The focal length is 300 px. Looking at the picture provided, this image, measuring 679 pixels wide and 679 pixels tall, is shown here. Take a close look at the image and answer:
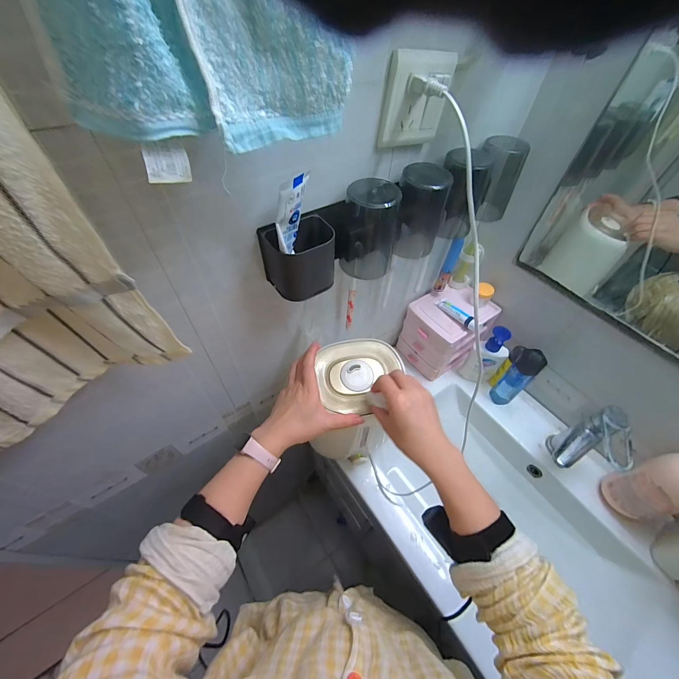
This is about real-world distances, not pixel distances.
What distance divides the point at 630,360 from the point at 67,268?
29.69 inches

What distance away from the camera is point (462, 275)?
2.299 ft

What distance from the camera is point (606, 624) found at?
512 millimetres

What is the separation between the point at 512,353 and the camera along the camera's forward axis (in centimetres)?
65.2

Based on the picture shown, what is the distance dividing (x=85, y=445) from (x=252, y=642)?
33.6cm

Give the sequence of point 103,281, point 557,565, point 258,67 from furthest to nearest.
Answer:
point 557,565
point 103,281
point 258,67

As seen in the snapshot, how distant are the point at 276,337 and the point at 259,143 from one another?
12.56 inches

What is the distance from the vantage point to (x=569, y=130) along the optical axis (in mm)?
446

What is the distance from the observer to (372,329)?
677mm

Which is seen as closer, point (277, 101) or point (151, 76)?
point (151, 76)

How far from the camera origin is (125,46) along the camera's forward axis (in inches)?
5.32

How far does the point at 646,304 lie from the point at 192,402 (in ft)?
4.201

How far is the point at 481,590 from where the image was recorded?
0.304 m

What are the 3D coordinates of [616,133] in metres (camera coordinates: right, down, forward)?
(0.510, -0.380, 0.558)

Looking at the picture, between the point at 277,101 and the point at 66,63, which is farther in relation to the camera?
the point at 277,101

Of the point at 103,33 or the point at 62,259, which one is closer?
the point at 103,33

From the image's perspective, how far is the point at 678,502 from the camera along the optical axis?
0.460 meters

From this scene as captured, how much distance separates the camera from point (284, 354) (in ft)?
1.764

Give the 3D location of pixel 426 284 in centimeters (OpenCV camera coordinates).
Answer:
(19.9, -12.5, 69.1)

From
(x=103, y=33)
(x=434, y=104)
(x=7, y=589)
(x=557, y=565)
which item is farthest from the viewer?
(x=7, y=589)

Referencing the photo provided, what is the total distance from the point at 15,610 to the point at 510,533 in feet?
5.614

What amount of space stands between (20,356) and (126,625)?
0.769ft

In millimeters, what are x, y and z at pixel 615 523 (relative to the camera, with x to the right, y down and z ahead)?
(506, 336, 555)
